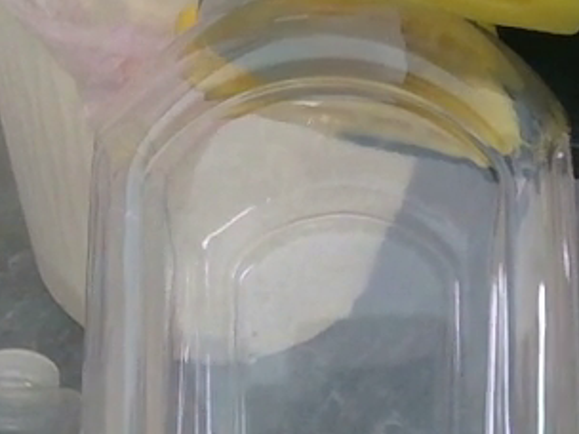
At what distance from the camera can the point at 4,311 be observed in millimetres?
438

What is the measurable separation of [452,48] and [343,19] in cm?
1.4

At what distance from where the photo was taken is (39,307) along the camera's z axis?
0.444 metres

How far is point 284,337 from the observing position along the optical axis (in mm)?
89

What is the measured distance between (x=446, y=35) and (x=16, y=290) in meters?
0.409

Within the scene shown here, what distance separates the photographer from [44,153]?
0.347 m

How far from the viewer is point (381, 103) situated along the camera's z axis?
91 mm

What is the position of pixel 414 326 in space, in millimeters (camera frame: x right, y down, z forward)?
(15, 13, 90)

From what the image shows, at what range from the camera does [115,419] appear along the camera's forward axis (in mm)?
82

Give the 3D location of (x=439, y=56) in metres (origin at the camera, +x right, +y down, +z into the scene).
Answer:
(0.018, -0.019, 0.091)

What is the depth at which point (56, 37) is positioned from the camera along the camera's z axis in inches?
10.66

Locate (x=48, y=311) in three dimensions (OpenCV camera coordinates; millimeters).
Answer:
(-141, 56, 443)

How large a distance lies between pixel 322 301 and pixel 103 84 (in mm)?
205

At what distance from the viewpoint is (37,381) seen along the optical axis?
13.99 inches

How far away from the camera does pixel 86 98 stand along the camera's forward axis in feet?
0.956
